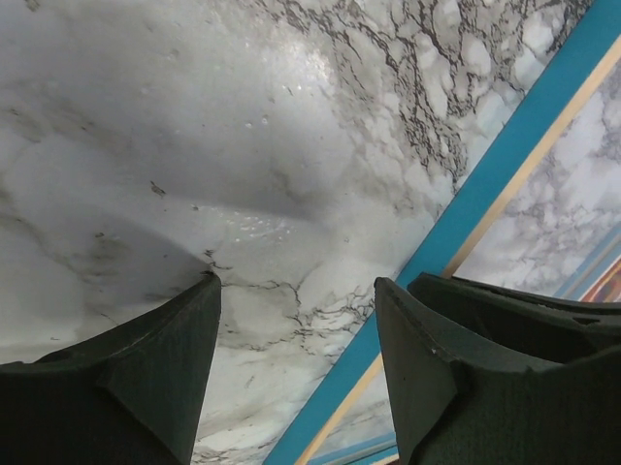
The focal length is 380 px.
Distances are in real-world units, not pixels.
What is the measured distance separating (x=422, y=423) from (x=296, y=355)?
0.14m

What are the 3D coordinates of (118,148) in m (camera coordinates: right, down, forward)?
(-0.054, -0.025, 0.105)

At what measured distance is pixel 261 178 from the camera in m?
0.14

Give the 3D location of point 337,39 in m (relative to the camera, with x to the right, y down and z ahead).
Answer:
(0.007, -0.062, 0.118)

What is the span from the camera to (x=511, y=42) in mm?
159

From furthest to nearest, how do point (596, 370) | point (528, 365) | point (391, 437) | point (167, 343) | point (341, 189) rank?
1. point (391, 437)
2. point (341, 189)
3. point (167, 343)
4. point (528, 365)
5. point (596, 370)

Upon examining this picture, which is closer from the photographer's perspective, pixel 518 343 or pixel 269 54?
pixel 269 54

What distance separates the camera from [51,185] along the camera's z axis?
10.1 cm

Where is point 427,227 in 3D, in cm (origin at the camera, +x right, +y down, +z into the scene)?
(6.3, -0.6, 20.9)

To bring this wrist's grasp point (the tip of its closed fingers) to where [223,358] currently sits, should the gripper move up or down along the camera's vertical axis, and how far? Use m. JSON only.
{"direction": "down", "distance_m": 0.040}

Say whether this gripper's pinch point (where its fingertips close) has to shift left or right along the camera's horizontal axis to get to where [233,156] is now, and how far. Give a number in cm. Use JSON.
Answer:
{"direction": "left", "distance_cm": 1.9}

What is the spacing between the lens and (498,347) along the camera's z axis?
8.0 cm

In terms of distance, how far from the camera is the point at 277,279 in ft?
0.56

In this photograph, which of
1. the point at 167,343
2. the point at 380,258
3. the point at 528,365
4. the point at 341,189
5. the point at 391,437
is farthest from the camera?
the point at 391,437

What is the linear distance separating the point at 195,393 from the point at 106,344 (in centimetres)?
4.4

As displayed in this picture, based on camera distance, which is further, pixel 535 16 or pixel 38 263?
pixel 535 16

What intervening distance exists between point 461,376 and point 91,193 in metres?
0.10

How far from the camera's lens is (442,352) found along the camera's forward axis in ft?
0.25

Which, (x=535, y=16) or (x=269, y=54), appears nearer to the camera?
(x=269, y=54)

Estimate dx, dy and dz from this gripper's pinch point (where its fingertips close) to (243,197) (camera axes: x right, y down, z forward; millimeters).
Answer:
(-18, -33, -14)

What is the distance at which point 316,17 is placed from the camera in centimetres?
11.1

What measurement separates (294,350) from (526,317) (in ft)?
0.38

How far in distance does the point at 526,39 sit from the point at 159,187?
0.535 ft

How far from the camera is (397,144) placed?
0.16 meters

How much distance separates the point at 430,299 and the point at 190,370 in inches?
5.19

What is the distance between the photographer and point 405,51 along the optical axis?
0.14 metres

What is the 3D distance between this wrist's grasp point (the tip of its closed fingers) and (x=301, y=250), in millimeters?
22
